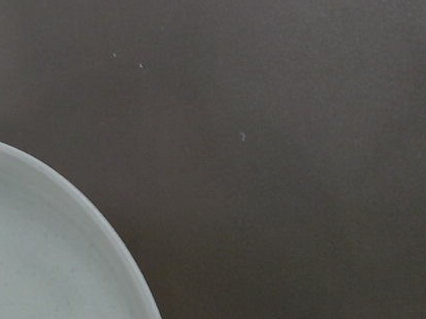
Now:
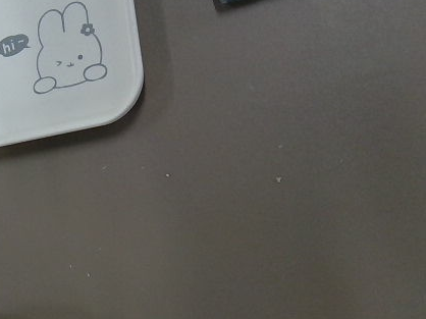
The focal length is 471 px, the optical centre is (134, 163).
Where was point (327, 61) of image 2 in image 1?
out of view
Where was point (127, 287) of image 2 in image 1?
[201, 81]
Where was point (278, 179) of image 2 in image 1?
out of view
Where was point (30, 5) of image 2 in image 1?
out of view
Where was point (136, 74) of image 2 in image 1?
out of view
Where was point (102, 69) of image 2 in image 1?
out of view
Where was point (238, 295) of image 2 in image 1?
[384, 84]
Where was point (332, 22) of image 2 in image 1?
out of view
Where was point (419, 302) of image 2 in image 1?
out of view
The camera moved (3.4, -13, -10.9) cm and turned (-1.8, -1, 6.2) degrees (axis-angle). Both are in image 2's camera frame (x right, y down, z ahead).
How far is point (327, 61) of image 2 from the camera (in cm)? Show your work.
In image 1: out of view, so can't triangulate
Depth ≈ 29.0 cm
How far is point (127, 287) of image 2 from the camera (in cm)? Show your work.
In image 1: (201, 81)
Lens distortion: small
Corrected for the turn = (201, 81) rotated by (1.8, 1, -6.2) degrees = (200, 58)
Disparity in y = 58 - 287 = -229 px
Pixels from centre = 58 - 163 = -105 px
Depth = (focal length * move down - pixels from centre * move ahead) / disparity = (471 * (-13) - (-105) * (-10.9)) / (-229) = (-6123 - 1144.5) / (-229) = -7267.5 / (-229) = 31.7 cm
